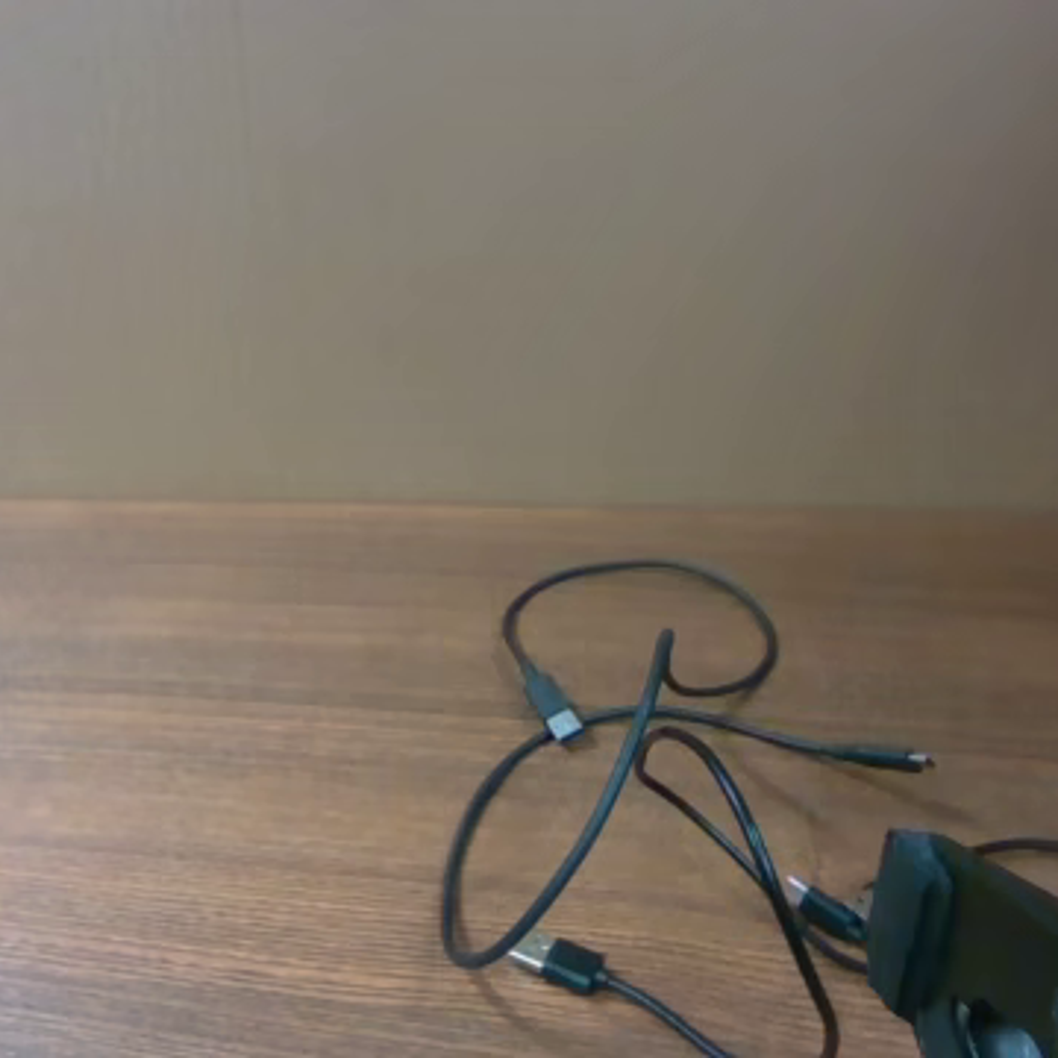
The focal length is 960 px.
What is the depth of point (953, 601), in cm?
49.5
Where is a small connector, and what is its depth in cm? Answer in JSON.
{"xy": [556, 959], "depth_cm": 30.3}
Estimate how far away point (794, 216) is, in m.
0.53
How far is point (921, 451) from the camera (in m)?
0.58
